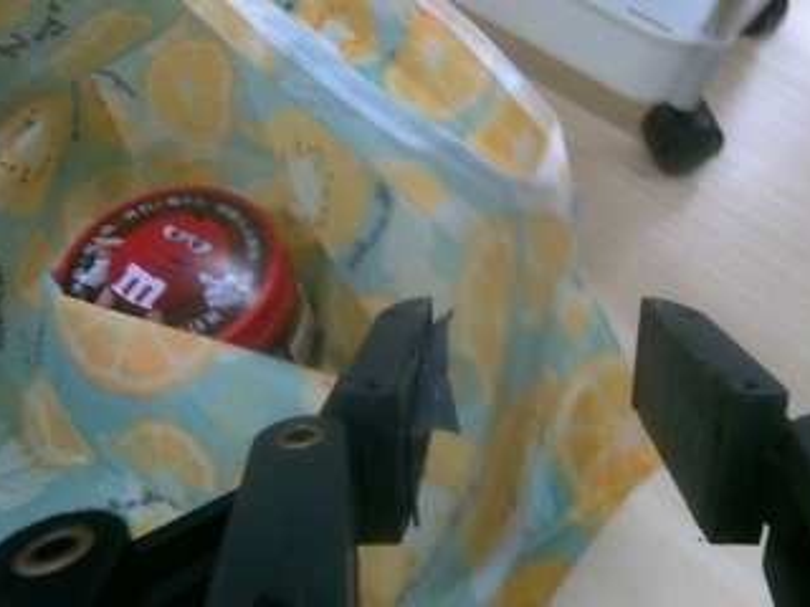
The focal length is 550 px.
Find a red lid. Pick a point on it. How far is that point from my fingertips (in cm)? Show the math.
Where the fingertips would meet: at (528, 335), depth ≈ 11.2 cm
Red lid: at (178, 259), depth ≈ 16.3 cm
Forward = object depth - fingertip depth = 16.3 - 11.2 = 5.1 cm
Right of the fingertips ≈ -10.0 cm
Down from the fingertips ≈ -2.0 cm
Distance = √(forward² + right² + down²) = √(5.1² + (-10.0)² + (-2.0)²) = 11.4 cm
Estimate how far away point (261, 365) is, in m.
0.146
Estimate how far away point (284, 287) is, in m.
0.169
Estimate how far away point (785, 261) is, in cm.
27.0
